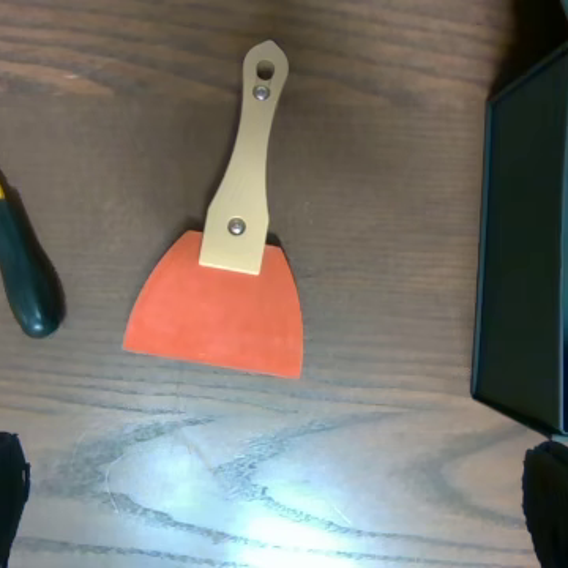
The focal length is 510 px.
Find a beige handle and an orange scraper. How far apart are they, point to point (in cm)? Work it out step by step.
Beige handle: pixel (237, 210), depth: about 27.8 cm
Orange scraper: pixel (216, 314), depth: about 27.9 cm
Difference across the image: about 5.7 cm
Depth difference = 27.9 - 27.8 = 0.1 cm
Distance = sqrt(difference across the image^2 + depth difference^2) = sqrt(5.7^2 + 0.1^2) = 5.7 cm
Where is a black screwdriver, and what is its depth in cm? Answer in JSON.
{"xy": [27, 275], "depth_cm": 26.6}
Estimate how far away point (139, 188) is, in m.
0.289
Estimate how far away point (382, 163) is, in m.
0.301
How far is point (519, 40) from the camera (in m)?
0.309
